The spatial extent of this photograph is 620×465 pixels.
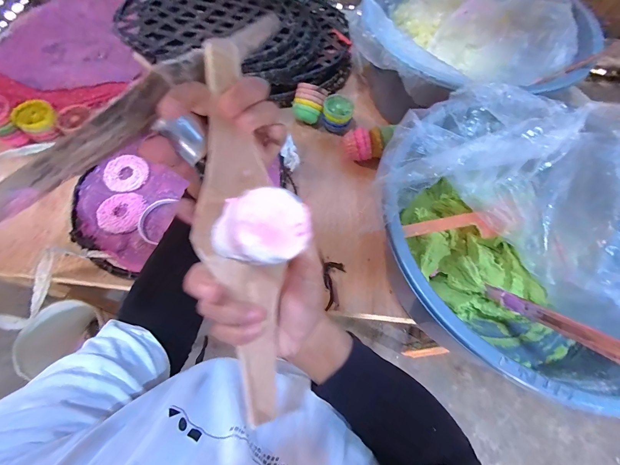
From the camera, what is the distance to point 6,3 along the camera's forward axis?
33.75 inches

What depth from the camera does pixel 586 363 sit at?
0.388m

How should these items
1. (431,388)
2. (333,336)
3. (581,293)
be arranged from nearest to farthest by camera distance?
1. (333,336)
2. (581,293)
3. (431,388)

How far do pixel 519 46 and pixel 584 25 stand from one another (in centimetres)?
9.9

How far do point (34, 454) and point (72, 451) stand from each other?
20 millimetres

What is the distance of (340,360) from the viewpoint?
25.7cm

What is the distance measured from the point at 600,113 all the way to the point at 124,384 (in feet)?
2.267

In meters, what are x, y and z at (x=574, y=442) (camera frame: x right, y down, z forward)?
(1.030, 0.817, 1.131)

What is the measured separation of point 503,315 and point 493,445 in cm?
108.5

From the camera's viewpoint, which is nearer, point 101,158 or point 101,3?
point 101,158

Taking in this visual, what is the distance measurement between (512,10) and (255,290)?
74.4 centimetres

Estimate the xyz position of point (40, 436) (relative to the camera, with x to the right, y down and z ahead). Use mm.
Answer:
(-180, 136, 194)

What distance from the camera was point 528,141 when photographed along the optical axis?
13.95 inches

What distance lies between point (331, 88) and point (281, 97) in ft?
0.420

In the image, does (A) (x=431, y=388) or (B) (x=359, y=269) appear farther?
(A) (x=431, y=388)

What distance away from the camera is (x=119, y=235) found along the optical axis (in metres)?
0.495

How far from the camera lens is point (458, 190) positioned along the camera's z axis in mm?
445

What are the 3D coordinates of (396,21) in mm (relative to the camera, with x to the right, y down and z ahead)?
(175, -428, 590)

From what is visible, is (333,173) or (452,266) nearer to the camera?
(452,266)

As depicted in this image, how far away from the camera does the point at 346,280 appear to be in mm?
490

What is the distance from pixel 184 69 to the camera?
0.716 ft

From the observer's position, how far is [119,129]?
0.198 m

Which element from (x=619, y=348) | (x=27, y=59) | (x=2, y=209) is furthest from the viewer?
(x=27, y=59)
